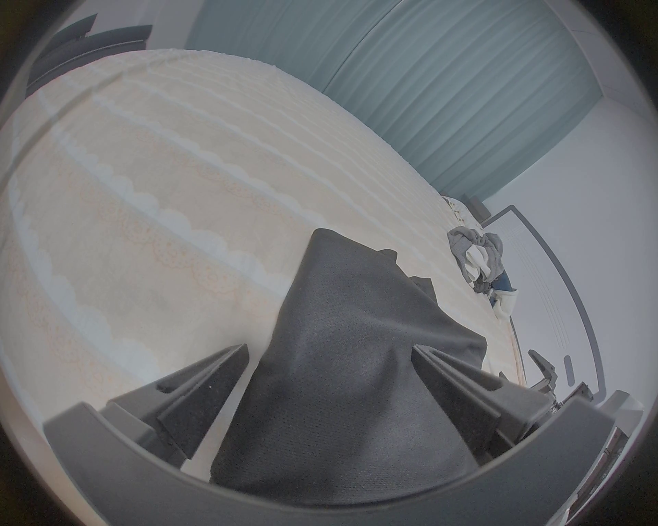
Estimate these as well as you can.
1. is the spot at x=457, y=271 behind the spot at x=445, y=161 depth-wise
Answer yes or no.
no
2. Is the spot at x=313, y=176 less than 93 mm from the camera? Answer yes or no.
no
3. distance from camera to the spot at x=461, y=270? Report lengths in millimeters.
429
